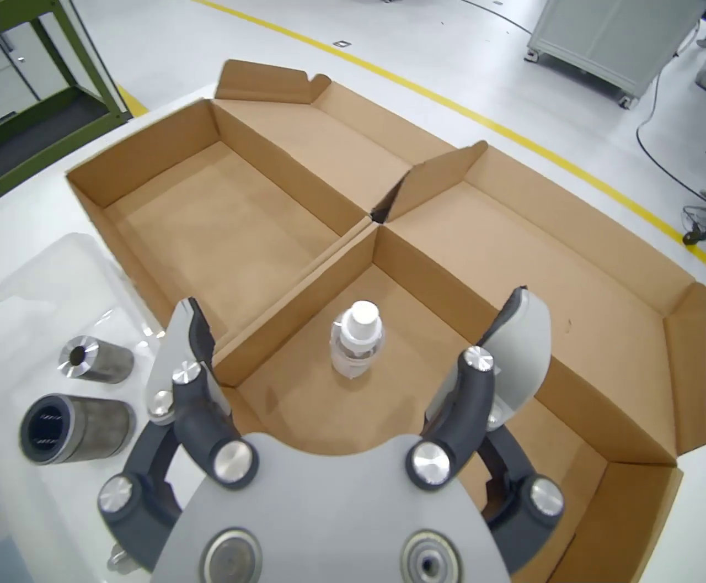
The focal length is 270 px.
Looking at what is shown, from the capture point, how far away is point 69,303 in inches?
9.94

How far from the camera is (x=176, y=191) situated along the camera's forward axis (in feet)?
1.21

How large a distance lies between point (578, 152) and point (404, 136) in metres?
1.68

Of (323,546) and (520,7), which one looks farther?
(520,7)

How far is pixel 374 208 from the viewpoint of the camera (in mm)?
271

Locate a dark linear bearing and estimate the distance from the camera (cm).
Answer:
(74,427), 17.9 cm

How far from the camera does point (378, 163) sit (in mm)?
379

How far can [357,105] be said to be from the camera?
1.530ft

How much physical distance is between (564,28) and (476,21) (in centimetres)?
92.4

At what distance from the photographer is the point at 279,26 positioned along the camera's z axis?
2070mm

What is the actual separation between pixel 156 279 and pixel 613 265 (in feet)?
1.84

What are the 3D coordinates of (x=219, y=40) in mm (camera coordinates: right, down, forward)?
(-960, -1865, 1943)

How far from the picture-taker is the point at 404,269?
0.28 metres

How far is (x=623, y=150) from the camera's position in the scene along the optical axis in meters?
1.46

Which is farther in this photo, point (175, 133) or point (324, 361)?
point (175, 133)

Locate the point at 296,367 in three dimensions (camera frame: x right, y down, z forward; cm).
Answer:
(-4.8, 8.8, 26.5)

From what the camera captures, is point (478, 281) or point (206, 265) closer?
point (478, 281)

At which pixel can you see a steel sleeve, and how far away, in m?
(96, 360), 0.222 m

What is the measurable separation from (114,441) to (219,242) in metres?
0.23
